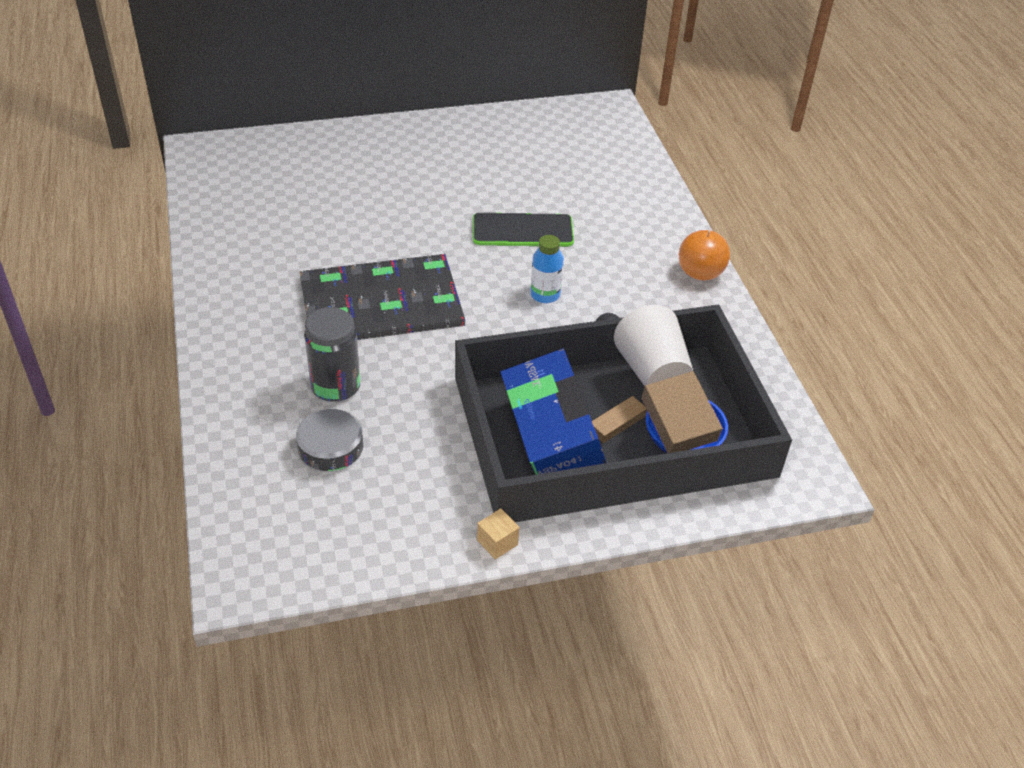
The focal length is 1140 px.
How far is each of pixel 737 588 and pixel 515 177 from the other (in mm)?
858

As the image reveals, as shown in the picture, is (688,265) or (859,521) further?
(688,265)

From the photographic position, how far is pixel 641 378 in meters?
1.51

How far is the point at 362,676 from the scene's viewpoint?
195.6cm

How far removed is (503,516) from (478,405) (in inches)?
6.12

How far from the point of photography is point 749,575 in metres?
2.13

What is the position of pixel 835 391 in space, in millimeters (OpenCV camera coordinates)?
(705, 16, 2480)

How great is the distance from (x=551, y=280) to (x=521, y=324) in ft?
0.26

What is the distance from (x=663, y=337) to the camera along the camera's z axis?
1506 millimetres

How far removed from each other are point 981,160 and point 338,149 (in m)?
1.98

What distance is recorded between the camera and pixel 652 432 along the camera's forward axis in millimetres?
1504

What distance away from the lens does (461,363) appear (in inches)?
59.43

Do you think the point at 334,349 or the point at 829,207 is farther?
the point at 829,207

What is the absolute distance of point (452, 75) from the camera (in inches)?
79.65

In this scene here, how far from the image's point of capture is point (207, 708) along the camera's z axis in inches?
74.94

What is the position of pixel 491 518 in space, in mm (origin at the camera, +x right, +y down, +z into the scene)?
(-25, 163, 1377)

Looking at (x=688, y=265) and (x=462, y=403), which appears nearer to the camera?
(x=462, y=403)
